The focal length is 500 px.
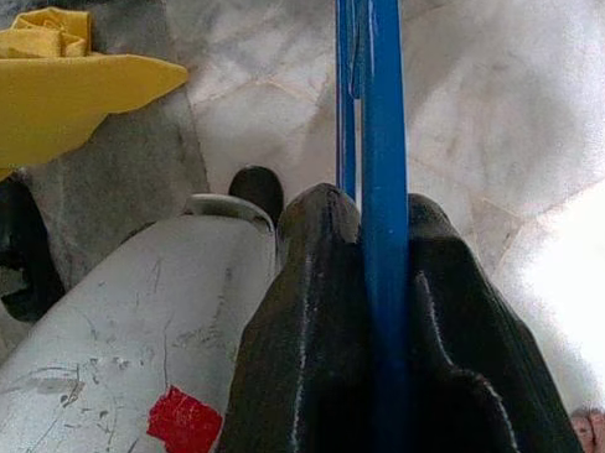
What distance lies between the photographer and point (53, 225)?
2.138 feet

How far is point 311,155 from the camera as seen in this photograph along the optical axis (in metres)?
0.64

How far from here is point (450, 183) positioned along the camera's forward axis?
0.63 m

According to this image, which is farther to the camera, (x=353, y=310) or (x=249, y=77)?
(x=249, y=77)

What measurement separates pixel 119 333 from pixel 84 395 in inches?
0.75

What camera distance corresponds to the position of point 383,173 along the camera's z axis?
0.07 m

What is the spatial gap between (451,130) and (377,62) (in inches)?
23.00

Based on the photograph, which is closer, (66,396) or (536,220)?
(66,396)

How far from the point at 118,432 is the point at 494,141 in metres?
0.60

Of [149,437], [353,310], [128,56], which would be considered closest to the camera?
[353,310]

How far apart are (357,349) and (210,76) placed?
602mm

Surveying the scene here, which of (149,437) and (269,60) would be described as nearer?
(149,437)

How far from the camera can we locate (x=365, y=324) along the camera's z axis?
6.3 centimetres

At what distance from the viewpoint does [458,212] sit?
0.64 meters

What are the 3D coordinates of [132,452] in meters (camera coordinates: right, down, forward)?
(-0.035, 0.047, 0.109)

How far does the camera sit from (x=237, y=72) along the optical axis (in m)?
0.61

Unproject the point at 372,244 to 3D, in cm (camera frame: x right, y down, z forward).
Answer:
(1.0, 0.2, 6.8)

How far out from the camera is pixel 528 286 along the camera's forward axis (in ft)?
2.15

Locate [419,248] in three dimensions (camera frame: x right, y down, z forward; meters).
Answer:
(0.016, 0.003, 0.068)

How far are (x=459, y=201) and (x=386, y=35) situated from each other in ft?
1.94

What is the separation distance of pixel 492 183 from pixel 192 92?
39.4 centimetres

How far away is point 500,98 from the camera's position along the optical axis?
0.61 metres

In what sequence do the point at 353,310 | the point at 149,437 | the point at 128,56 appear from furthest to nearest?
the point at 128,56, the point at 149,437, the point at 353,310
